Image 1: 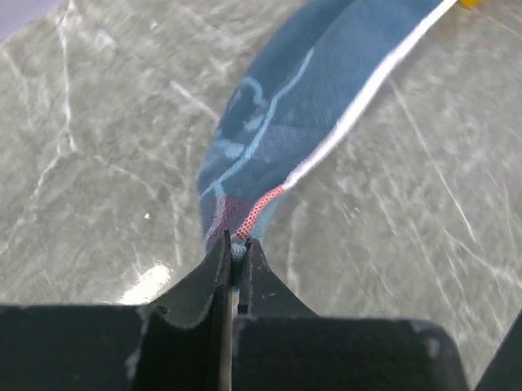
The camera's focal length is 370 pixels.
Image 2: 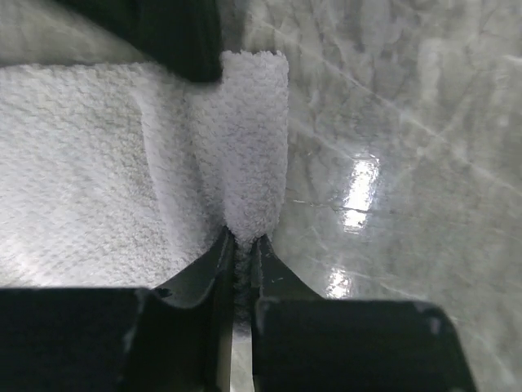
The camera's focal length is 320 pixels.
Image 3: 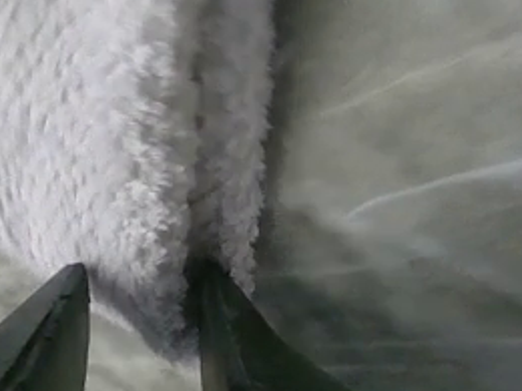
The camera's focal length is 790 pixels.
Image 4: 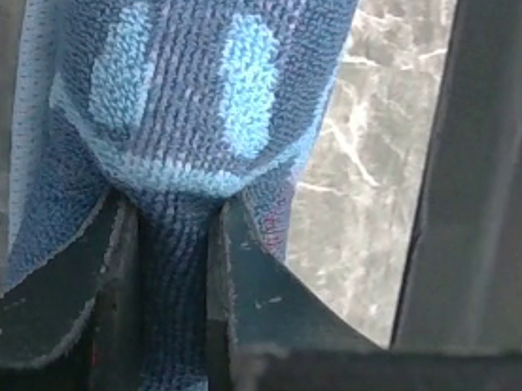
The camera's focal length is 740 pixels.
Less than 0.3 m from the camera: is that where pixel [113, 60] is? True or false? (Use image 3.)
True.
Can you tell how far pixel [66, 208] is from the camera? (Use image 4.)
Pixel [66, 208] sits about 0.132 m away.
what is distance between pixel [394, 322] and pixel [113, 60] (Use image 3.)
Just about 0.061 m.
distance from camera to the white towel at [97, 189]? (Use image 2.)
I'd say 0.155 m.
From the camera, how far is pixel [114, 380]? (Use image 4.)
I'd estimate 0.090 m.
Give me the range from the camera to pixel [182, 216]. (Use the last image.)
Roughly 0.128 m.
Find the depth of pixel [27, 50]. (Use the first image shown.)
Pixel [27, 50] sits about 0.430 m away.
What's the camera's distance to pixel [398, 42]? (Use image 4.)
Pixel [398, 42] sits about 0.246 m away.
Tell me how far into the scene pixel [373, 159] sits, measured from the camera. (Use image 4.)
0.254 m from the camera.
